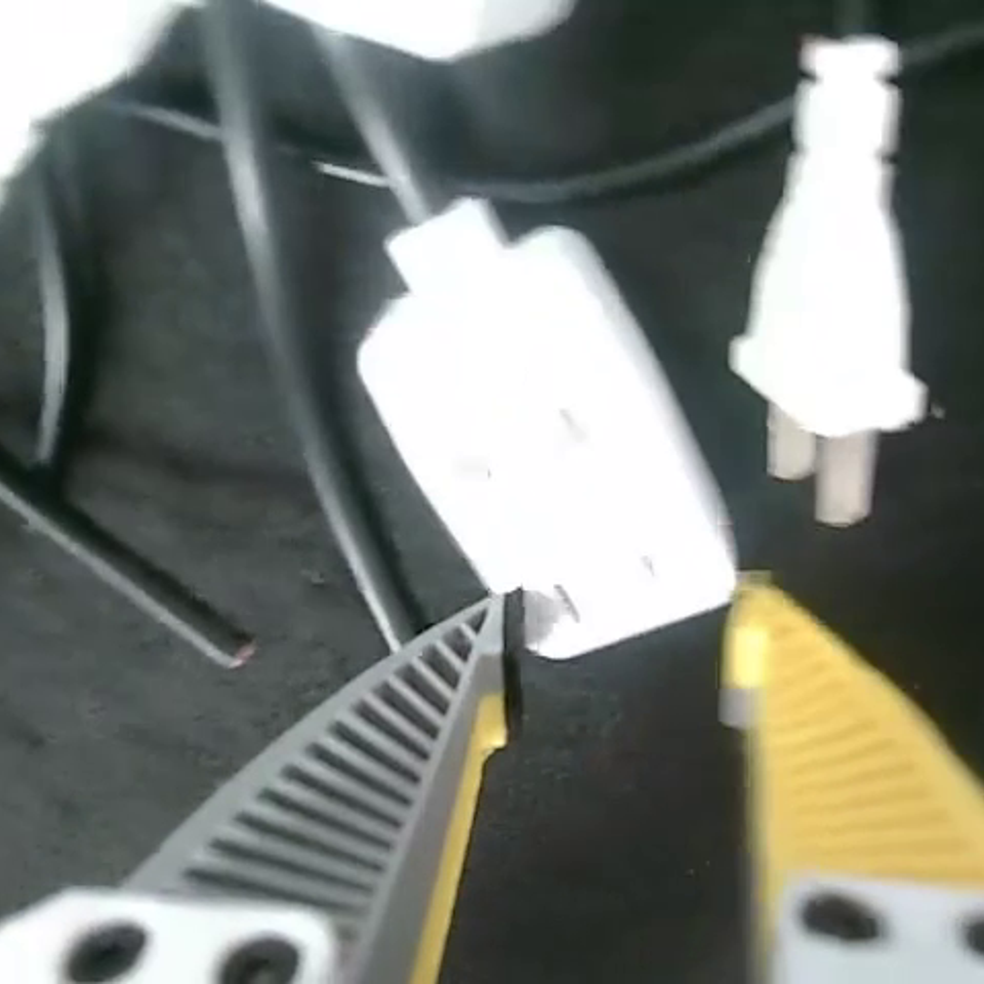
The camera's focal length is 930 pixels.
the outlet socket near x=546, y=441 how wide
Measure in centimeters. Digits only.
3.4
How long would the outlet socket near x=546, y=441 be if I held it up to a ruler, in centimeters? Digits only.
5.9
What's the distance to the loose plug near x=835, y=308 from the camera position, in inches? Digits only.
4.1
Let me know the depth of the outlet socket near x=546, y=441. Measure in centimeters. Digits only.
11.5
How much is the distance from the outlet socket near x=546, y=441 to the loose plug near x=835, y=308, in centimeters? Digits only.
3.7
